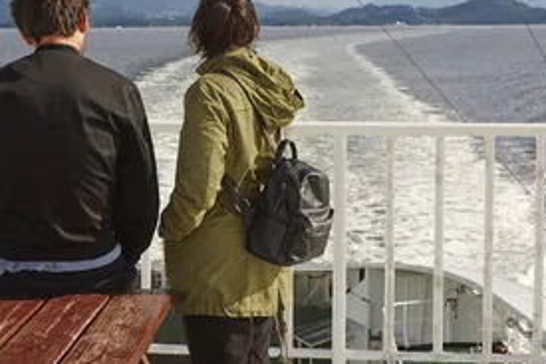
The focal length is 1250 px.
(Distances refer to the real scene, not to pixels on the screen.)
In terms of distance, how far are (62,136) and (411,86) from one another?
141 ft

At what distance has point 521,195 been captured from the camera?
23408 millimetres

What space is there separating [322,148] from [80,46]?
20847 mm

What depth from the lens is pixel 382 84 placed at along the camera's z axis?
39.7 m

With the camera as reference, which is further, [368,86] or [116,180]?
[368,86]

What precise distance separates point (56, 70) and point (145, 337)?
2.17ft

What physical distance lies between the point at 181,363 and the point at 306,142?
19.0m

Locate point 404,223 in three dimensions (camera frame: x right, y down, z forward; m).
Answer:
(2.09, 0.66, 20.40)

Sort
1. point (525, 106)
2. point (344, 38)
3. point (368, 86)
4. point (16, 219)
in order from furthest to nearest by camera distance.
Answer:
1. point (344, 38)
2. point (525, 106)
3. point (368, 86)
4. point (16, 219)

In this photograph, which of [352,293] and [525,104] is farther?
[525,104]

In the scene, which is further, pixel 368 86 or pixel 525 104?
pixel 525 104

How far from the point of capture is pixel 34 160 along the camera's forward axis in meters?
2.93

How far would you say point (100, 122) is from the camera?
295 cm

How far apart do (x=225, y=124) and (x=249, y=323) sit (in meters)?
0.58

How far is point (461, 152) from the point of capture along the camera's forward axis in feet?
86.0

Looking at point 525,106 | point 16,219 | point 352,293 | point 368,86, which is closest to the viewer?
point 16,219

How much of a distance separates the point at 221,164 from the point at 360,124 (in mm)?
1466

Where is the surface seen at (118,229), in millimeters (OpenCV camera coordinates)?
(-392, 122, 3157)

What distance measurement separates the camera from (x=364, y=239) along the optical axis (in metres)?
19.3

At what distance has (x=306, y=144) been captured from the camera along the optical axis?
23109 millimetres

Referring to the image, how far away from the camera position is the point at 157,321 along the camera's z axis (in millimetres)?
2963

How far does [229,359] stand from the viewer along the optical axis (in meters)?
3.50

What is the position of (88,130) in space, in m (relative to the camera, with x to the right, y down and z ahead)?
(-0.44, -0.12, 2.93)
